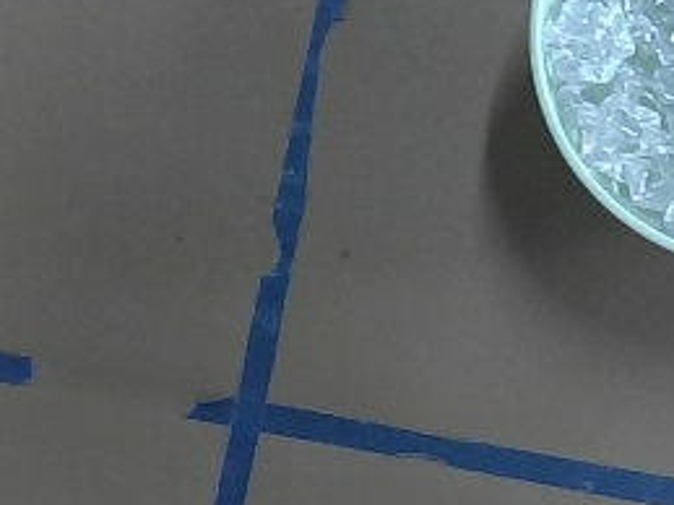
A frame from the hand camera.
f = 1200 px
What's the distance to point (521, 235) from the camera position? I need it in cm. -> 39.0
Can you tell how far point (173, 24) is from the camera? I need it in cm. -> 40.8
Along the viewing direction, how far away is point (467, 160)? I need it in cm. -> 39.3
